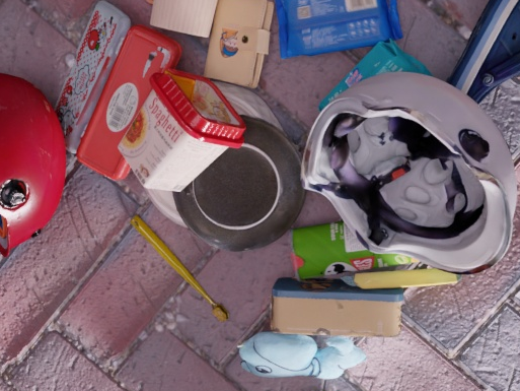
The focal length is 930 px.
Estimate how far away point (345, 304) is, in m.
1.176
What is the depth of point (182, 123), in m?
1.093
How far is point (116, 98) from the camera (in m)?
1.187
